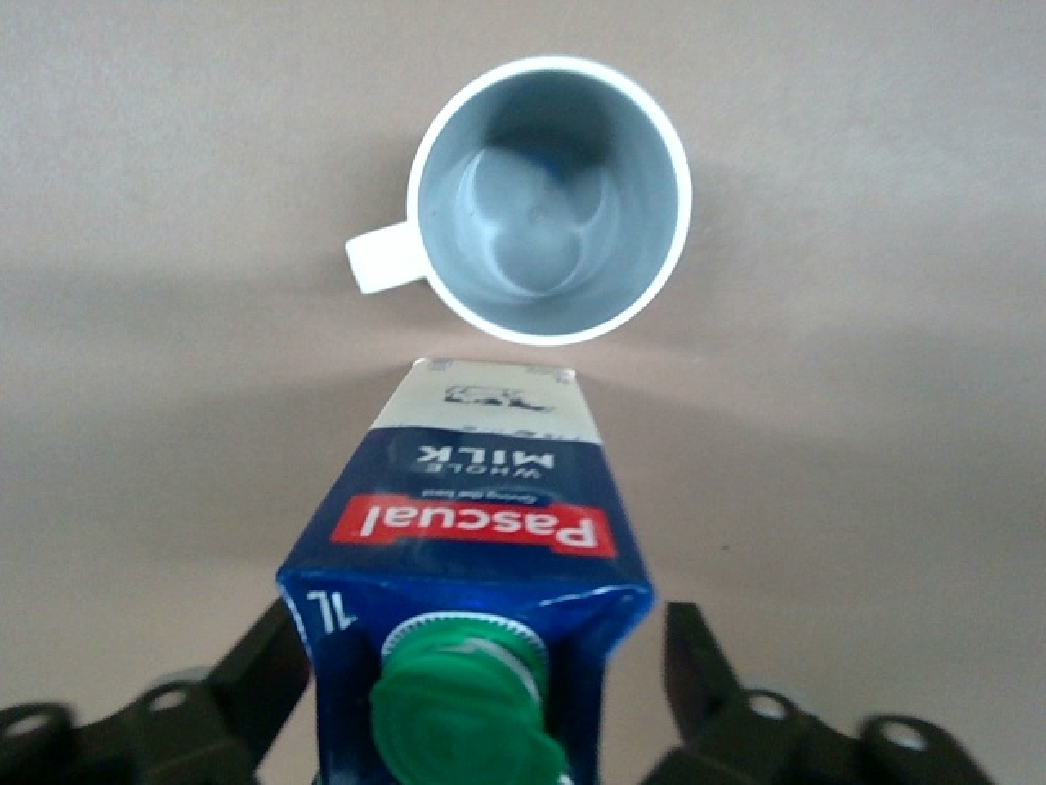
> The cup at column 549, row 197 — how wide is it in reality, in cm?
Around 8.1 cm across.
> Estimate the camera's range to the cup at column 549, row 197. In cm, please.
The cup at column 549, row 197 sits about 27.3 cm away.
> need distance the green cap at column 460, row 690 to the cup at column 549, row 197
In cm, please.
Somewhere around 21.5 cm.
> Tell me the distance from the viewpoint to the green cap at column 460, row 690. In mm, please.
The green cap at column 460, row 690 sits about 110 mm away.
